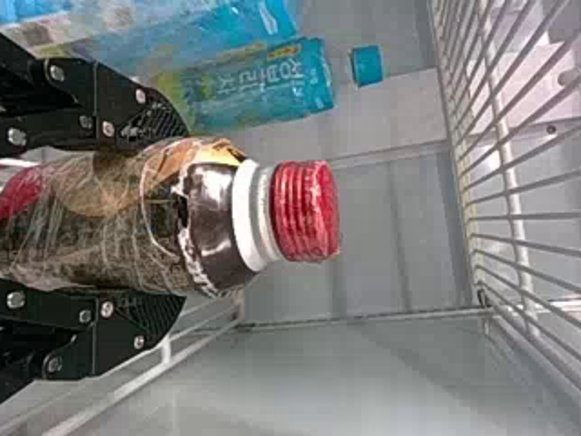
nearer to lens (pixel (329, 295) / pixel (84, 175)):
pixel (84, 175)
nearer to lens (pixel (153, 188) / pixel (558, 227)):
pixel (153, 188)
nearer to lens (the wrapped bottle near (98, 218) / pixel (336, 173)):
wrapped bottle near (98, 218)
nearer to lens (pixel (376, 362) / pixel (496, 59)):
pixel (496, 59)
